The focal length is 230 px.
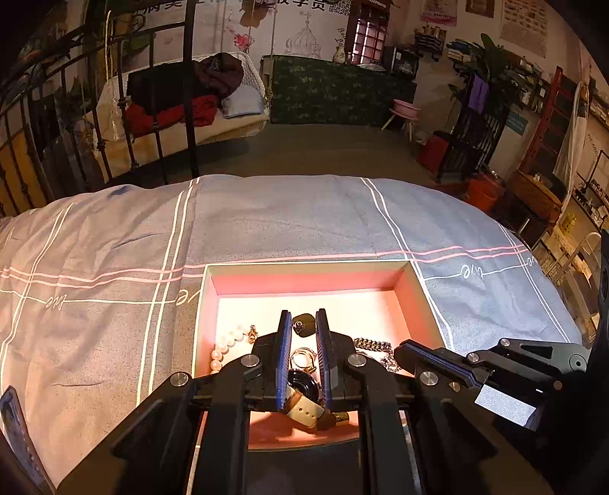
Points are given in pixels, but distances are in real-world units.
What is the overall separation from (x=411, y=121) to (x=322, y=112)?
1110 mm

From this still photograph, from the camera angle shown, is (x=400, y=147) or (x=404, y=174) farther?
(x=400, y=147)

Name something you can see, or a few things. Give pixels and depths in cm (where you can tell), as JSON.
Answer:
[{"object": "pearl bracelet", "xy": [225, 343]}, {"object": "metal chain", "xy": [375, 347]}, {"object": "grey bedspread", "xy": [267, 221], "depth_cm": 30.9}, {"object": "open box", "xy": [305, 267], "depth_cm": 20.9}, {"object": "gold ring", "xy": [303, 358]}]

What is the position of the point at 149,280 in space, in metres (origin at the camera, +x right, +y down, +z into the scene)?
(-0.187, 0.029, 0.235)

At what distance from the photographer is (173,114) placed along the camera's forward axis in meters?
0.979

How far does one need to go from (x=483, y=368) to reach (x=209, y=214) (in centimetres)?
34.3

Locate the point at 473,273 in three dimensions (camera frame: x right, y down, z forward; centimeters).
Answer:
(25.4, 2.5, 28.4)

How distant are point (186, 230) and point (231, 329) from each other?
0.162 meters

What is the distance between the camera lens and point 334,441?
0.367 feet

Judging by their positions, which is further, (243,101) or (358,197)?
(243,101)

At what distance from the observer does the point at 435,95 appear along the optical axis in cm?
205.7

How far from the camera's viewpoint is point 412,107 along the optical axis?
2.095 meters

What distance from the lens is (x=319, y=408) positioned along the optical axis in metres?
0.123

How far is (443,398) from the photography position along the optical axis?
55 millimetres

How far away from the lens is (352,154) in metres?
1.764

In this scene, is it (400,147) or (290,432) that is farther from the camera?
(400,147)

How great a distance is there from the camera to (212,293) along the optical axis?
8.02 inches

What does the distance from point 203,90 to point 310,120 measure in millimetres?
1362
